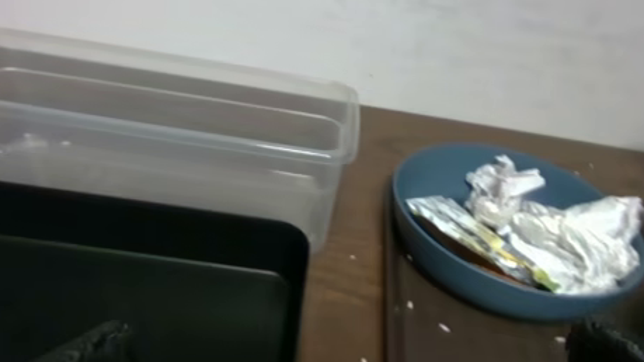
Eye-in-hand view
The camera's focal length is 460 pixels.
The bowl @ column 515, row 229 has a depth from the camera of 38 cm.
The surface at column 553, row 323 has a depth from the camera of 32 cm.
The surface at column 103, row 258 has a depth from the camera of 32 cm.
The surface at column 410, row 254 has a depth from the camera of 35 cm.
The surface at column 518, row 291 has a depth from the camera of 29 cm.
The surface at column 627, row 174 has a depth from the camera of 55 cm.
